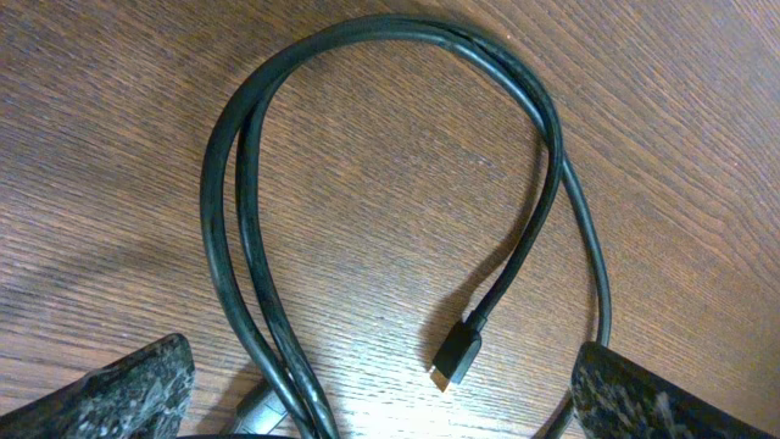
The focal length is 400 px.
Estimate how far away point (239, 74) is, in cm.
12.5
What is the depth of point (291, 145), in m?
0.13
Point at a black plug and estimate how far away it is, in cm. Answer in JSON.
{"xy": [461, 345], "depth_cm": 16.5}
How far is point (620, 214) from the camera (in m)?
0.20
